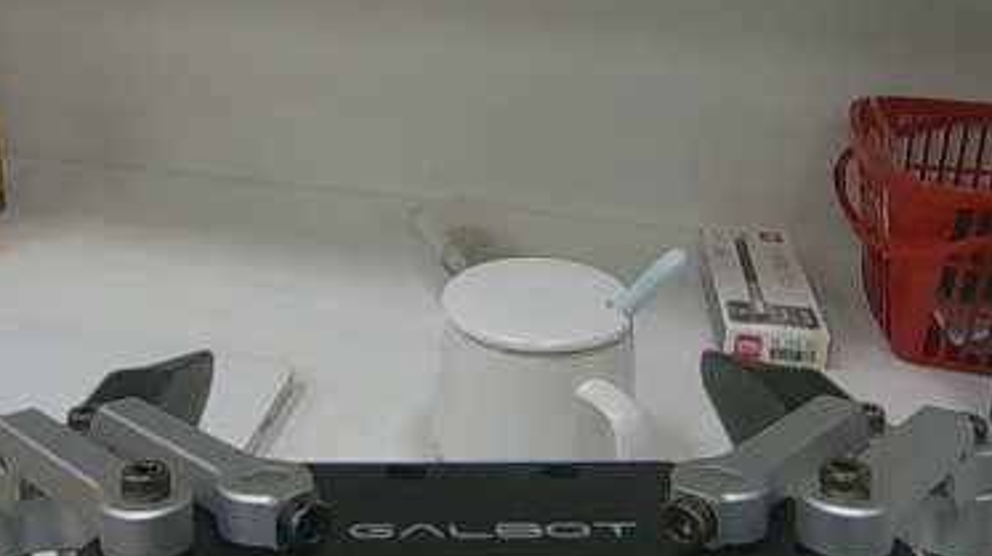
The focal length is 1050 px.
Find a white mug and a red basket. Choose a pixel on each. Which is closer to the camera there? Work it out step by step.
White mug: at (535, 389), depth: about 42.3 cm
Red basket: at (918, 222), depth: about 55.3 cm
Depths: 42.3 < 55.3
Closer: white mug
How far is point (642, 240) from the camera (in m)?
0.74
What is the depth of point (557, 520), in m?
0.14
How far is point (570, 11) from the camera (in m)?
0.73
